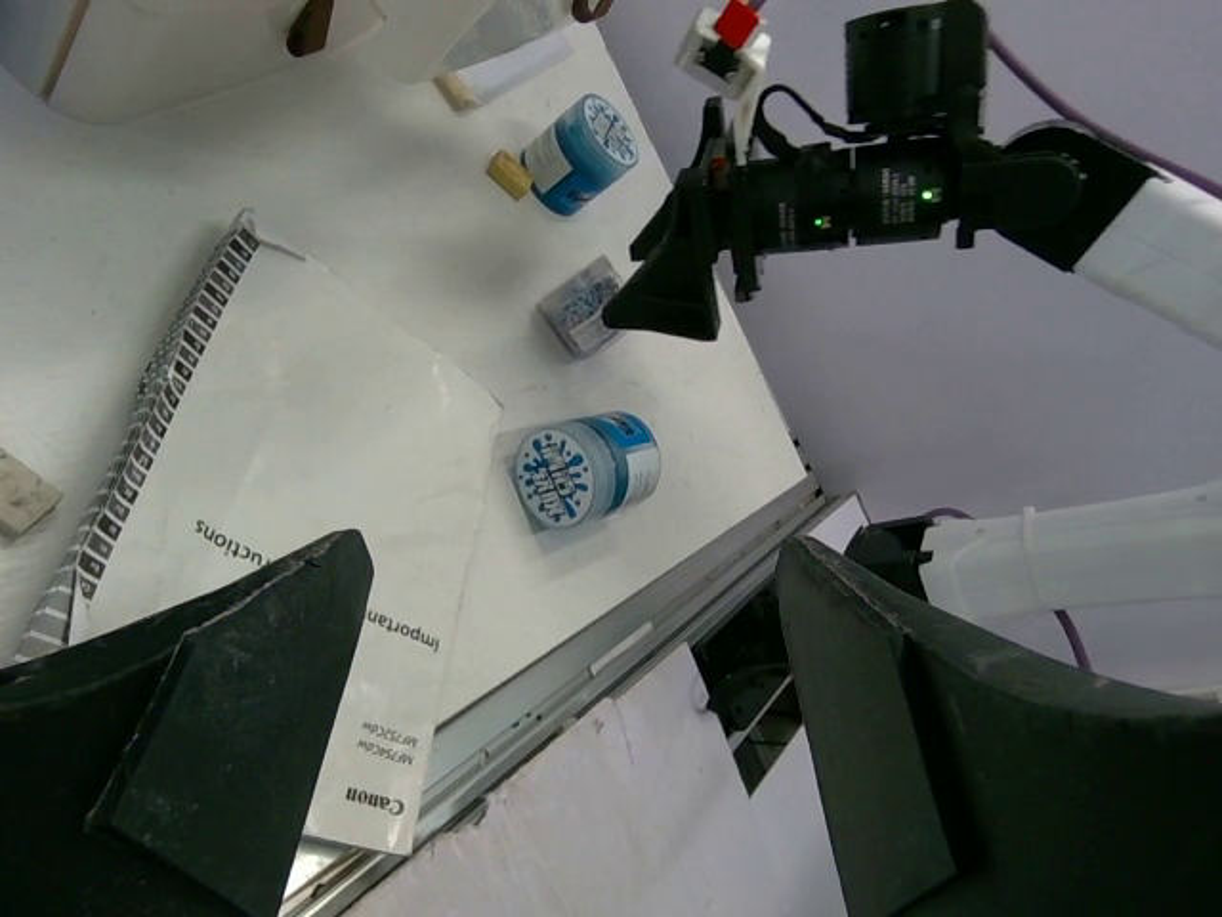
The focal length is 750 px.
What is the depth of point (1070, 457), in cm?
71.5
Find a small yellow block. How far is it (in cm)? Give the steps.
Pixel: (506, 170)
Edges: (492, 158), (527, 190)
Size in the image = sqrt((527 - 492)**2 + (190 - 158)**2) = 47 px
Real size ~ 3.4 cm
Depth = focal length * real size / size in the image = 750 * 3.4 / 47 = 54.3 cm
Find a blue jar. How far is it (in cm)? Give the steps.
Pixel: (583, 153)
Edges: (535, 192), (623, 119)
Size in the image = sqrt((623 - 535)**2 + (192 - 119)**2) = 114 px
Real size ~ 9.1 cm
Depth = focal length * real size / size in the image = 750 * 9.1 / 114 = 59.9 cm
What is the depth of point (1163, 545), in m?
0.425
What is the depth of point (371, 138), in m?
0.478
